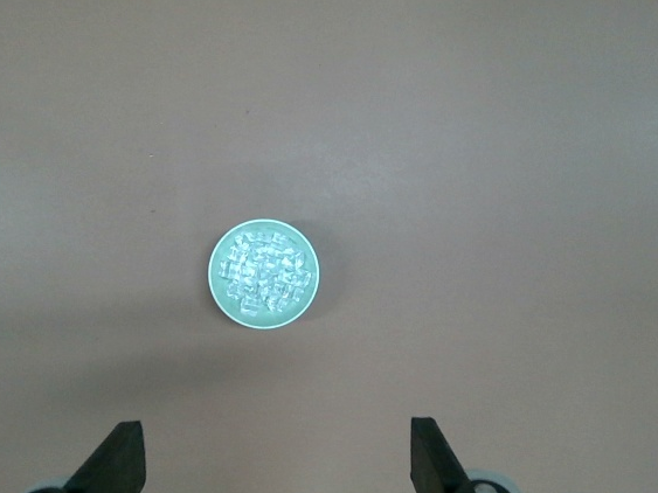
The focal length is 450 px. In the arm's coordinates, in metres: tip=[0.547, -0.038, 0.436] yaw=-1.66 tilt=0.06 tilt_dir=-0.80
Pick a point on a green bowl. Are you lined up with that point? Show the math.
Green bowl: at (267, 318)
Spot straight below the gripper: (282, 287)
Offset right in the image ≈ -0.021 m
Offset up in the image ≈ -0.039 m
Image right, in the arm's axes = (cos(yaw), sin(yaw)) = (cos(-1.66), sin(-1.66)) = (-0.089, -0.996)
Image up, in the arm's axes = (-sin(yaw), cos(yaw)) = (0.996, -0.089)
Move = offset right × image right + offset up × image up = -0.021 × (-0.089, -0.996) + (-0.039) × (0.996, -0.089) = (-0.037, 0.024) m
Target = tip + move = (0.547, -0.038) + (-0.037, 0.024) = (0.510, -0.014) m
Distance to move = √((-0.037)² + 0.024²) = 0.044 m
Lined up (within 0.02 m)? 0.044 ≥ 0.02, so no
